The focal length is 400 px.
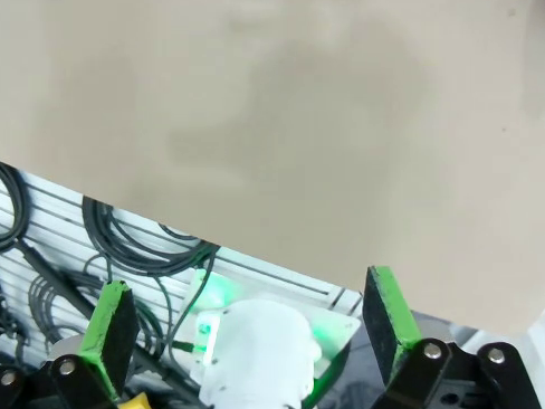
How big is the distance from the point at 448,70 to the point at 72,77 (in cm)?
27.3

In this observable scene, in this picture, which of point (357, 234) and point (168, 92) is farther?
point (357, 234)

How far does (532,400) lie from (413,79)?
23.2 cm

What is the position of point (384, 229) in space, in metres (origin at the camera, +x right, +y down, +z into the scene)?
(0.091, 0.020, 0.318)

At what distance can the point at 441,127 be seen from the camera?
10.87 inches

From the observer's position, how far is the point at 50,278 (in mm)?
503

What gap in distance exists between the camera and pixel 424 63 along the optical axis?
0.255 metres

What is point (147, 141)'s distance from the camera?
28.8 centimetres

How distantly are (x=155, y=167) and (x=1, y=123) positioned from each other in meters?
0.144

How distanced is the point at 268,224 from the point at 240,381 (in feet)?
0.724

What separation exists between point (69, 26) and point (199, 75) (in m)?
0.105

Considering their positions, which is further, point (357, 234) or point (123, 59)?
point (357, 234)

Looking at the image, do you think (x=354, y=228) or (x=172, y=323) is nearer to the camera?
(x=354, y=228)

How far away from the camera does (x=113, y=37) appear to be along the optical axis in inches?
9.86

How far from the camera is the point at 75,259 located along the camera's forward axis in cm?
52.6

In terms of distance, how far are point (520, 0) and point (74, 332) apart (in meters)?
0.728

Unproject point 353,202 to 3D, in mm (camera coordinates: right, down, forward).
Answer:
(62, -1, 308)

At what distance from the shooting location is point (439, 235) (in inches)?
12.56

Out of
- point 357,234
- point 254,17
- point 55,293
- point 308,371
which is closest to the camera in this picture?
point 254,17

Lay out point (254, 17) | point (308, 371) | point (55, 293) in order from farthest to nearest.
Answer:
point (55, 293), point (308, 371), point (254, 17)

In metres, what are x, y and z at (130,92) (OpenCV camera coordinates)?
(-0.101, -0.080, 0.270)

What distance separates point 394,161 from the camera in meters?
0.290

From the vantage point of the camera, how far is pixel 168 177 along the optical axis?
0.301m
